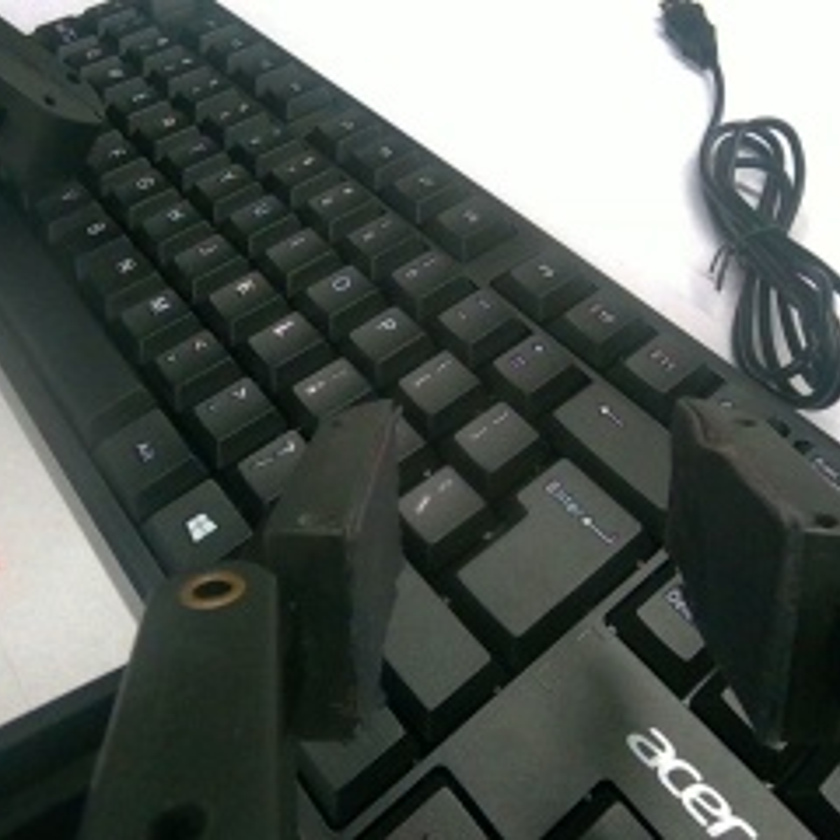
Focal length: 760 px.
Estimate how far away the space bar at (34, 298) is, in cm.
17.8
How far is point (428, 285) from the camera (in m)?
0.182
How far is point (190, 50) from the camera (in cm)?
26.4
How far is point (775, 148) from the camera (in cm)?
24.2
